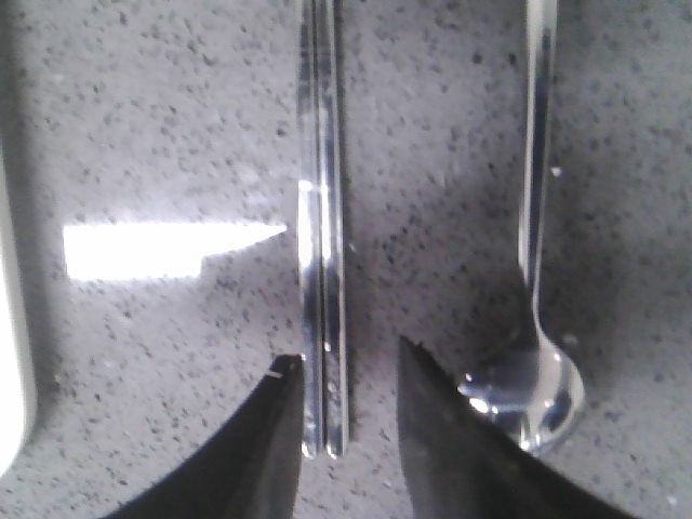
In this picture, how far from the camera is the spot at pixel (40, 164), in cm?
Roughly 15.0 cm from the viewpoint.

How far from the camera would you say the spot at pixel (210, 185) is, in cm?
It's roughly 15.1 cm from the lens.

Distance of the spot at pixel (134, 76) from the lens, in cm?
The depth is 14.5 cm.

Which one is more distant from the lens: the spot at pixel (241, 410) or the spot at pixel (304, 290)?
The spot at pixel (304, 290).

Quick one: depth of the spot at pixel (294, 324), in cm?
16.0 cm, roughly.

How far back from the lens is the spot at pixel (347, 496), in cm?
Estimated at 17.2 cm.

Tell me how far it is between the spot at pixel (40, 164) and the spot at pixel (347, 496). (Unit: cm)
That's roughly 13.6 cm.

